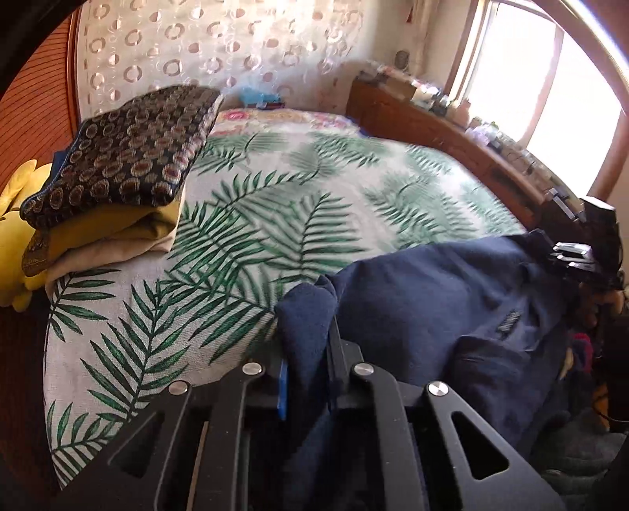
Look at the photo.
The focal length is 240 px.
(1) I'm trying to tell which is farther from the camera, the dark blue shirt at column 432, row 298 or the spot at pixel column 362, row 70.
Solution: the spot at pixel column 362, row 70
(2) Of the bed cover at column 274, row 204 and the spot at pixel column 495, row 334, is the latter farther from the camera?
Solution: no
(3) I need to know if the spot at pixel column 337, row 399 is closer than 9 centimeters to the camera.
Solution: yes
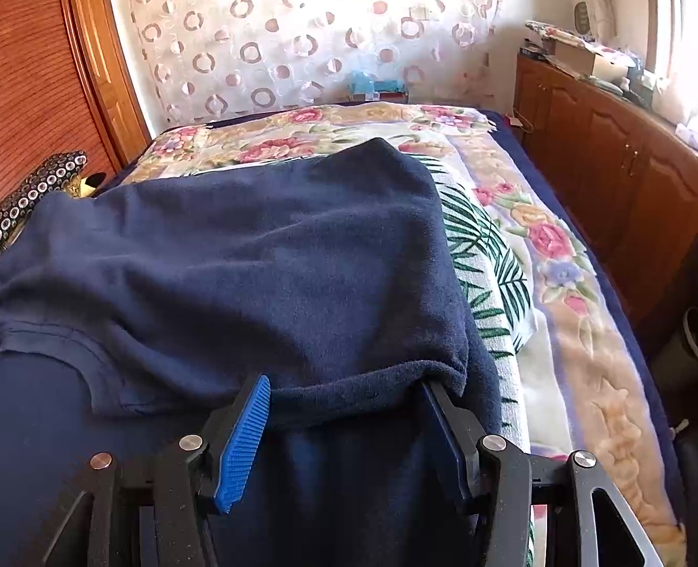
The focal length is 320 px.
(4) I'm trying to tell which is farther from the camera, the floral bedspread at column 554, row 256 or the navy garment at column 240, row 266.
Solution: the floral bedspread
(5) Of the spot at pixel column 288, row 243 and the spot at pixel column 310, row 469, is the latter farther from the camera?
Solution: no
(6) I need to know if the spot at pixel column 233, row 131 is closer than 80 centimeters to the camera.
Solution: no
